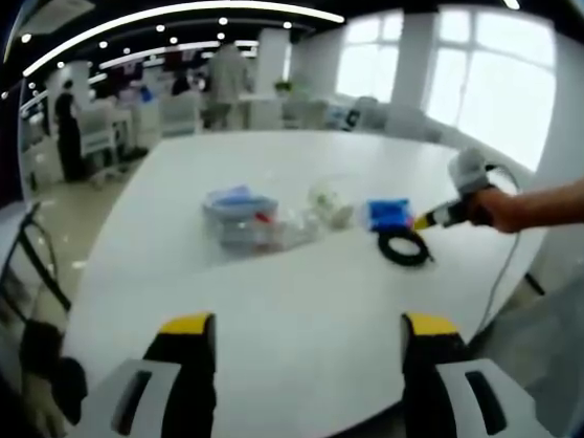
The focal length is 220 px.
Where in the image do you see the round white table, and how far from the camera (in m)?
(277, 287), 0.306 m

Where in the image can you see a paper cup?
(331,203)

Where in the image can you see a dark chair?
[41, 347]

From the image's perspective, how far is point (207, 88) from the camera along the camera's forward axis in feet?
6.961

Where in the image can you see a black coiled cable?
(406, 248)

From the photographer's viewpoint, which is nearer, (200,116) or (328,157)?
(328,157)

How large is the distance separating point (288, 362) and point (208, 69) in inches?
107.96

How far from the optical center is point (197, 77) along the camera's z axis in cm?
219.4

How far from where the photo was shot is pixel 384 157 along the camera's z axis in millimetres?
900

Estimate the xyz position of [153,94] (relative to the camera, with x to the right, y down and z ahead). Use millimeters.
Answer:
(-3197, -2815, 3755)

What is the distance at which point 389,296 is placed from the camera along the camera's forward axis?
0.982ft

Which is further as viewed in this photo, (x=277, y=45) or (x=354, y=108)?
(x=277, y=45)

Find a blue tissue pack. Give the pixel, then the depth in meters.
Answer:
(388, 214), 0.461 meters

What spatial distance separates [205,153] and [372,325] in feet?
2.495

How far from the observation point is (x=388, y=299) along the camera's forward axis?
29.4 cm

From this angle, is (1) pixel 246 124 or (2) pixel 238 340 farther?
(1) pixel 246 124

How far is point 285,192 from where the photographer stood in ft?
1.786

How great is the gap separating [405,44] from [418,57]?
0.335 meters

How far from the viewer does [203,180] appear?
0.570 m

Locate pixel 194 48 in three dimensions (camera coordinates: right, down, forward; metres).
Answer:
(-1.360, -2.286, 2.129)

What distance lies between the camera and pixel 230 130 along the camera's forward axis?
2.505 meters

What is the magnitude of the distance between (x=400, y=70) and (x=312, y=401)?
3.593m
